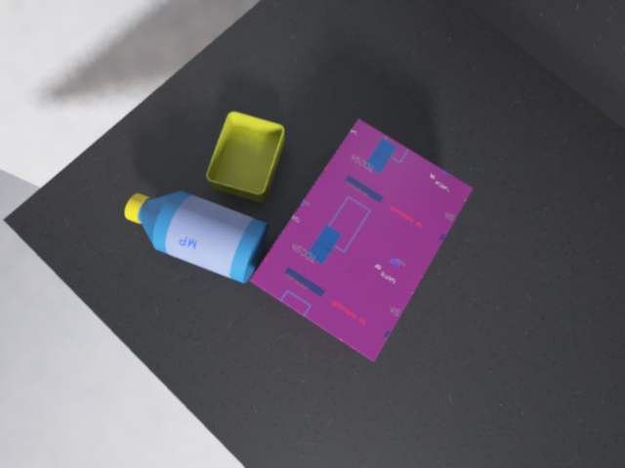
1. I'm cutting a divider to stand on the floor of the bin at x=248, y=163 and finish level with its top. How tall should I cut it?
about 29mm
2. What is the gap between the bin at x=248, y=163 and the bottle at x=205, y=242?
about 23mm
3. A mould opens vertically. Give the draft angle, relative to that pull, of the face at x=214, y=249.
about 66 deg
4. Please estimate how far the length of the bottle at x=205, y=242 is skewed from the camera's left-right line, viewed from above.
about 21 deg
